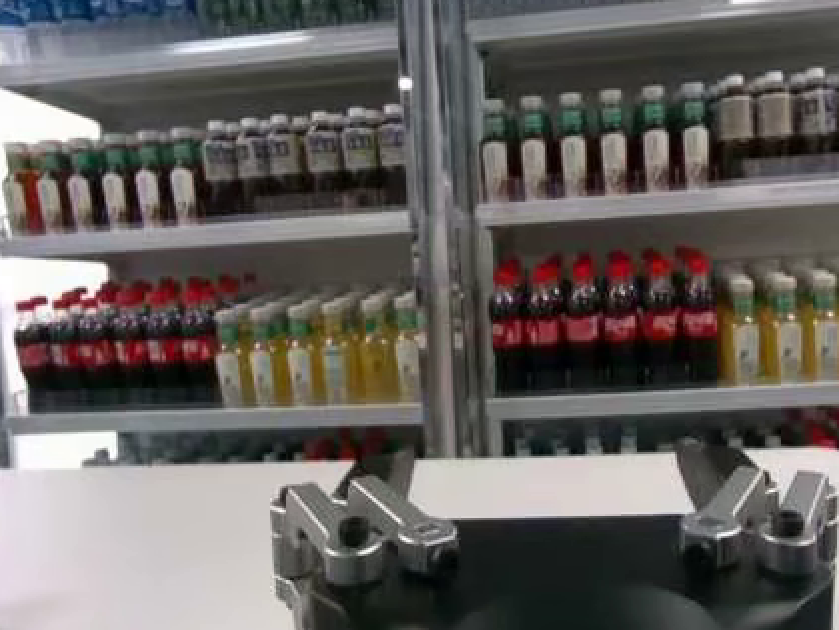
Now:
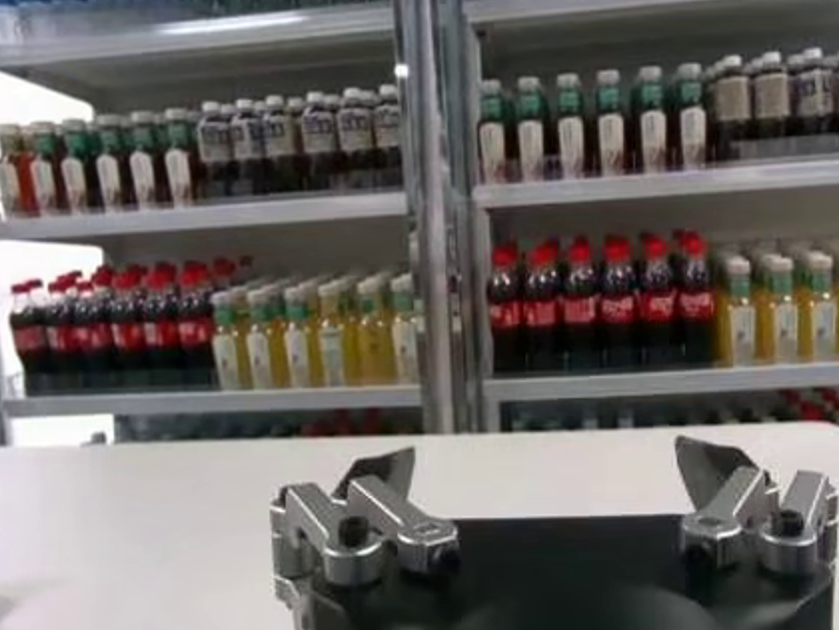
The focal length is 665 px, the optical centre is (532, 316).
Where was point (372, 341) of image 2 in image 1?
[375, 358]
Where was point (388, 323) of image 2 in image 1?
[391, 340]
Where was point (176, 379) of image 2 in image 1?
[179, 396]
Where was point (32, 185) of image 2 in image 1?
[39, 202]
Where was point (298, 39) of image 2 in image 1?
[303, 58]
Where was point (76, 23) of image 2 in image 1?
[84, 43]
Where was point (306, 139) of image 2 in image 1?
[310, 157]
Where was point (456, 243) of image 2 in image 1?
[459, 260]
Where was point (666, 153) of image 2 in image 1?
[669, 171]
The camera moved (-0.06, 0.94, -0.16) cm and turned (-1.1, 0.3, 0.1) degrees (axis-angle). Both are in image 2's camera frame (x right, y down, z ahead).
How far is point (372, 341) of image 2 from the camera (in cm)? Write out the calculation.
In image 1: (375, 358)
Lens distortion: small
With the camera's turn undone = (375, 358) rotated by (1.1, -0.3, -0.1) degrees = (372, 346)
Shift in y = 346 − 341 = 5 px, too small to triangulate
Estimated depth ≈ 126.0 cm
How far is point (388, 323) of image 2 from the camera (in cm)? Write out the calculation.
In image 1: (391, 340)
Lens distortion: small
With the camera's turn undone = (391, 340) rotated by (1.1, -0.3, -0.1) degrees = (387, 327)
Shift in y = 327 − 323 = 4 px, too small to triangulate
Estimated depth ≈ 125.7 cm
